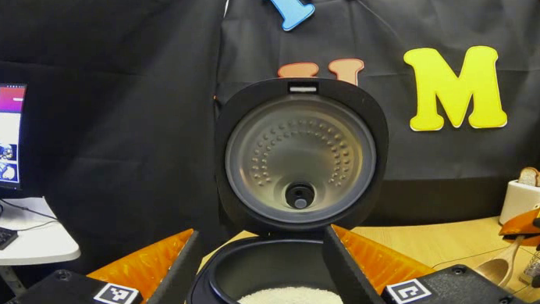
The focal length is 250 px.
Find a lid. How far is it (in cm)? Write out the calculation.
Location: (302, 126)
Opposite edges: (216, 156), (384, 156)
Apparent size = 384 - 216 = 168 px
True size ≈ 21.7 cm
Distance = focal length × true size / apparent size = 250 × 21.7 / 168 = 32.3 cm
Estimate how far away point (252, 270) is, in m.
0.28
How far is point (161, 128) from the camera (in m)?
0.86
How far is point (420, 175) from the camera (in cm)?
61.9
